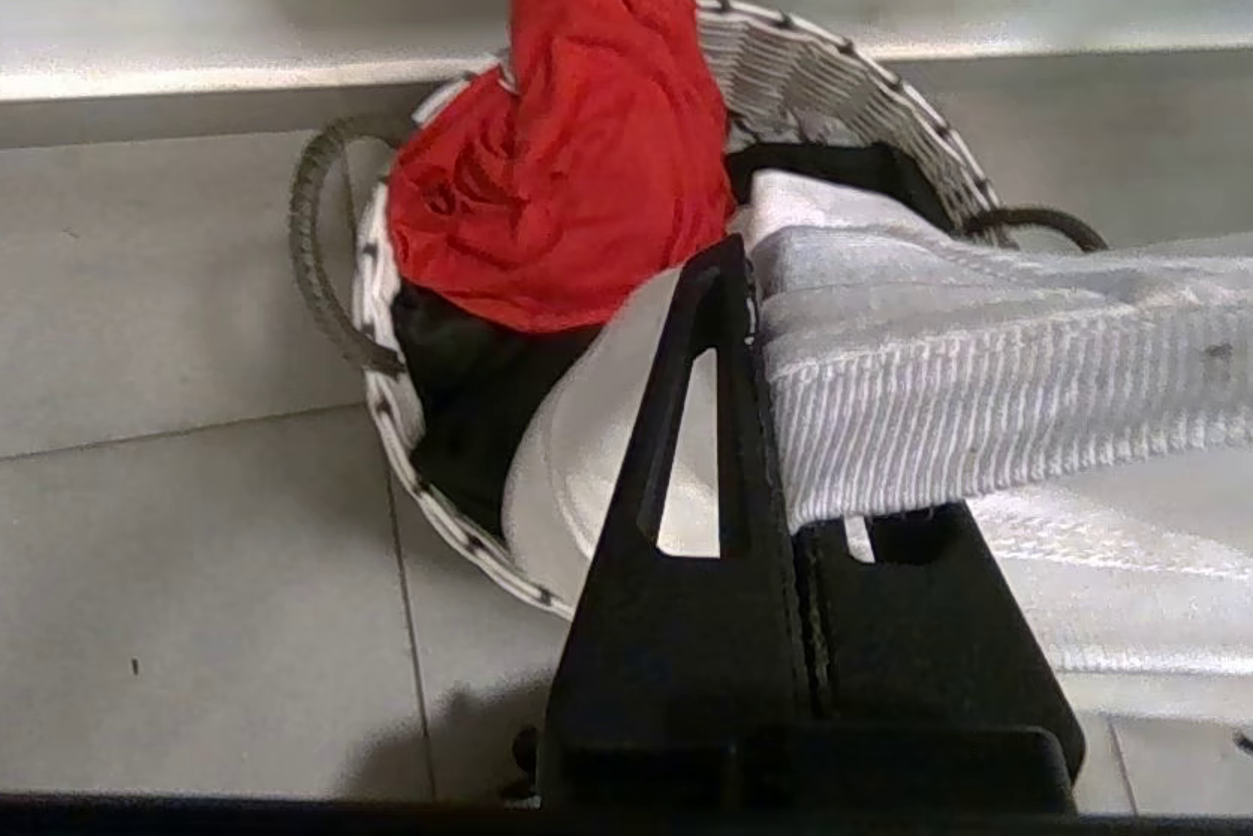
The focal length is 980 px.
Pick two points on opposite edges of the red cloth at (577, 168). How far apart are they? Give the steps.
Real size ≈ 21.5 cm
Edge pixels: (479, 316), (691, 0)
Size in pixels = sqrt((691 - 479)^2 + (316 - 0)^2) = 381 px
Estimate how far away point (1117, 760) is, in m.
0.85
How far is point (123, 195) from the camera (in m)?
0.74
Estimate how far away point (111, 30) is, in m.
0.65
